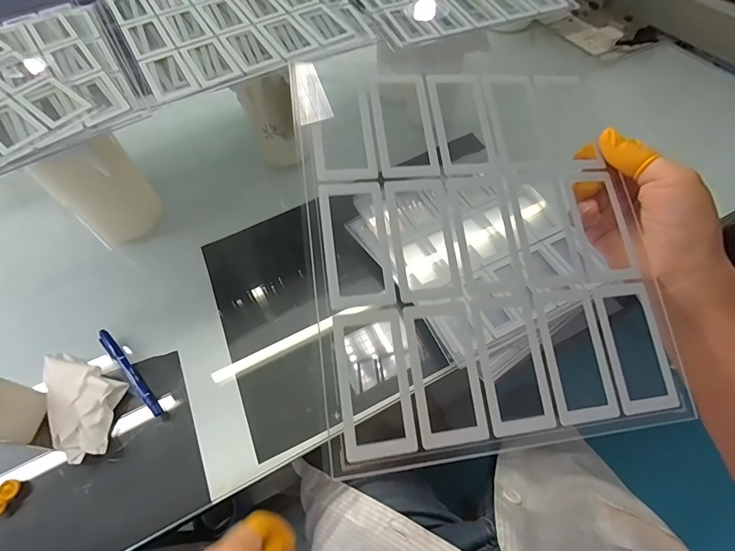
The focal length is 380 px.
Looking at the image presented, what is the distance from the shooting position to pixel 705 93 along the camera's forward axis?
0.817m

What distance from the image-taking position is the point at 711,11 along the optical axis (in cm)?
88.7

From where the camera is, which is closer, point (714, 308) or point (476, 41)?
point (714, 308)

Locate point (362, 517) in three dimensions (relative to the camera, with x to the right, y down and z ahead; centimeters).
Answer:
(-0.5, 26.7, 42.2)

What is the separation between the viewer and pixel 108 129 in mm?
350

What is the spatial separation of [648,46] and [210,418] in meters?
1.106

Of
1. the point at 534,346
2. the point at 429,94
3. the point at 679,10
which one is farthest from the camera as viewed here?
the point at 679,10

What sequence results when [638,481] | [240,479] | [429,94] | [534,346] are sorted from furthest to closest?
[638,481], [240,479], [429,94], [534,346]

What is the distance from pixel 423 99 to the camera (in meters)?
0.271

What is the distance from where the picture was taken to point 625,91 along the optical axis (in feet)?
3.095

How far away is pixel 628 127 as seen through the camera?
1026 mm

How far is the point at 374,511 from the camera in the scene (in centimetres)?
41.9

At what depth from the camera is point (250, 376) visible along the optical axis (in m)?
0.467

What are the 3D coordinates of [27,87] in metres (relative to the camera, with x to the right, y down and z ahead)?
(-0.336, -0.186, 0.380)

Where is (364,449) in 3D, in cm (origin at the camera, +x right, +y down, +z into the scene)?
(-0.2, 9.5, 21.0)

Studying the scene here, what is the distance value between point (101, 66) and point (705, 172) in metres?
1.270

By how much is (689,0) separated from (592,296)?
1.114m

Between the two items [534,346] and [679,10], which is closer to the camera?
[534,346]

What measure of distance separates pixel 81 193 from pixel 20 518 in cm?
37.4

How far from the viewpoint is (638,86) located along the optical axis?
0.933 meters

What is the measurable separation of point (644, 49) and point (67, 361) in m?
1.196

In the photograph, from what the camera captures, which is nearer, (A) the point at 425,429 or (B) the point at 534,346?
(A) the point at 425,429

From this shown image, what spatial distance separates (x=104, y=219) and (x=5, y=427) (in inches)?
10.93
